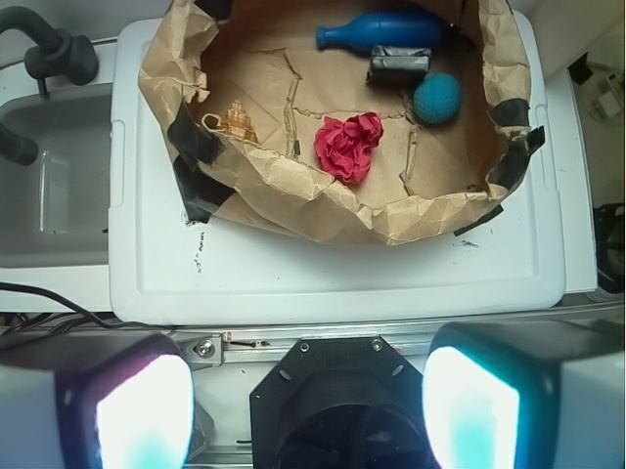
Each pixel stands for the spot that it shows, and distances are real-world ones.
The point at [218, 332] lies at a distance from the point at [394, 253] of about 172 mm.
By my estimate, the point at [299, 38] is 293 mm from the camera.
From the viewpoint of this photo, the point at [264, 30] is 290 mm away.
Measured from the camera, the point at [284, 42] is 294 mm away.
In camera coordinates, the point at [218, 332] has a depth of 287 mm.
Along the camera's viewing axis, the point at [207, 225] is 290 mm out.
